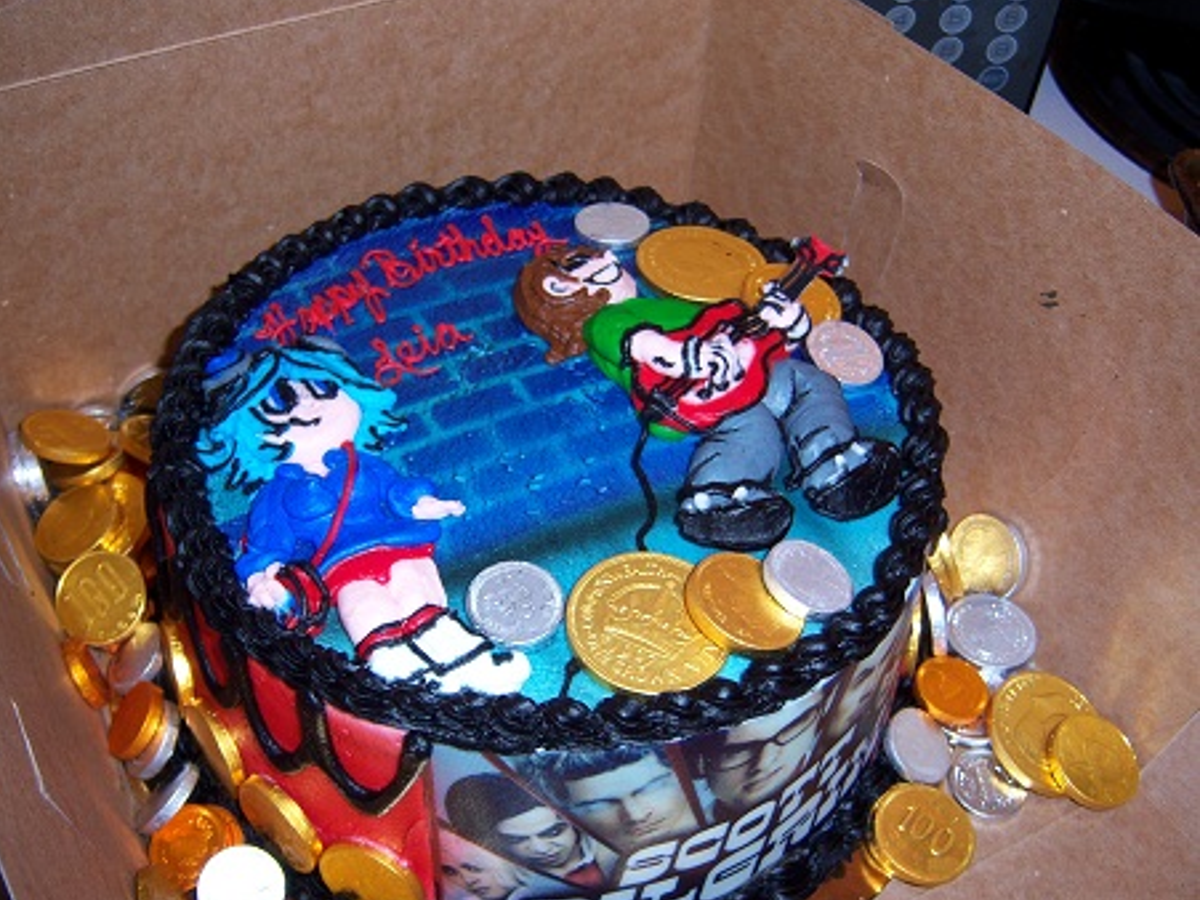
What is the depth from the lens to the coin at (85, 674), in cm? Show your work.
Opposite edges: (65, 639), (102, 709)
Physical size parallel to the image plane ≈ 2.3 cm
Size in the image = sqrt((102 - 65)^2 + (709 - 639)^2) = 79 px
Focal length ≈ 1380 px
Depth = focal length * physical size / size in the image = 1380 * 2.3 / 79 = 40.2 cm
